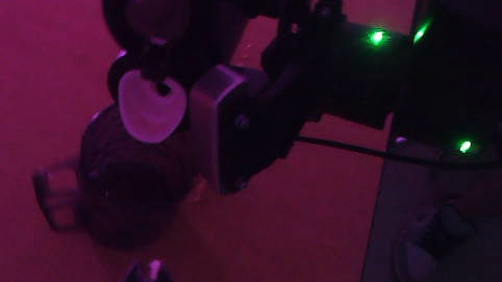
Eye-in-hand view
End to end, the shoe spans about 219 millimetres.
